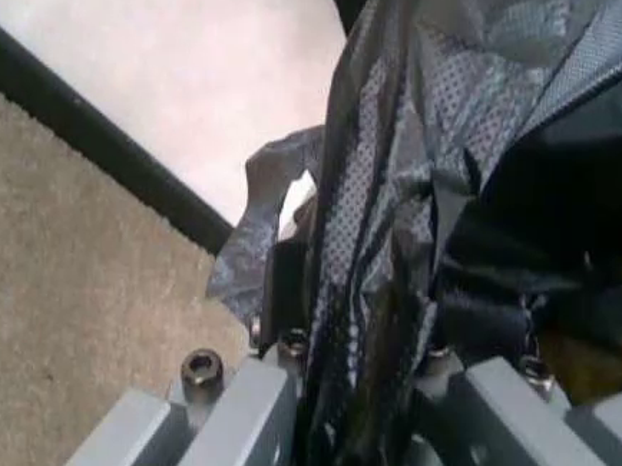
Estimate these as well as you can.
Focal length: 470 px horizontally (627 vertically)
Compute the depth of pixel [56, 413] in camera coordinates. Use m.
0.407 metres or so.
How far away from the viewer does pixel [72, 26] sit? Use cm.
Somewhere near 39.3 centimetres.
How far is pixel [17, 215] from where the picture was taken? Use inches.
The camera is 16.4 inches from pixel [17, 215].
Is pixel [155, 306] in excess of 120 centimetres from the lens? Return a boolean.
false
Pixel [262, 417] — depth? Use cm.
Somewhere near 7.7 centimetres.
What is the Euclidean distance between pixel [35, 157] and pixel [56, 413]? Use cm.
My estimate is 18.5 centimetres.
